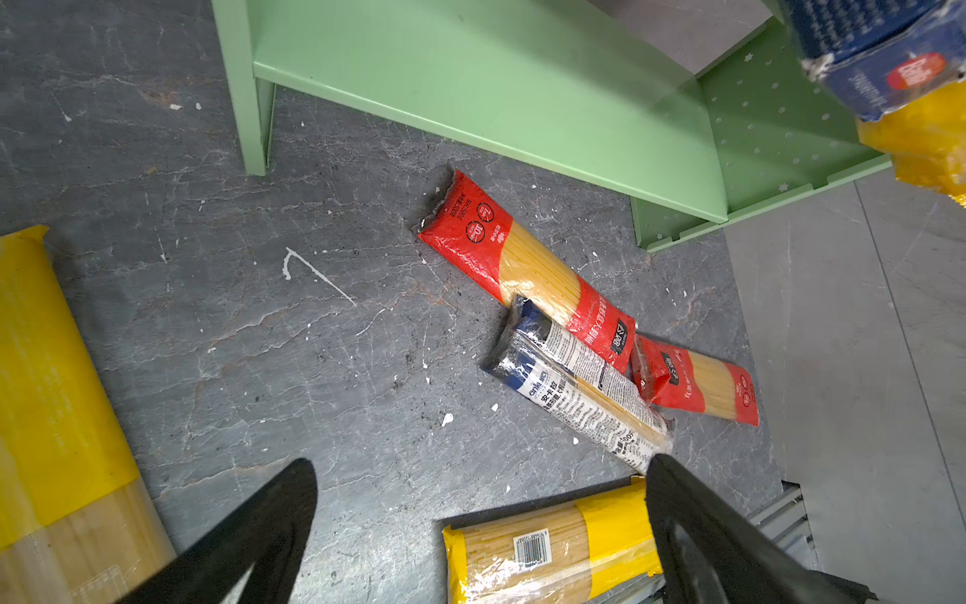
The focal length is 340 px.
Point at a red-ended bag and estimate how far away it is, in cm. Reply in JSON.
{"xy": [474, 233], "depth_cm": 33.7}
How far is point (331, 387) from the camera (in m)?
0.271
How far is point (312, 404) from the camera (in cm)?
26.2
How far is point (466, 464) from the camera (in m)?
0.312
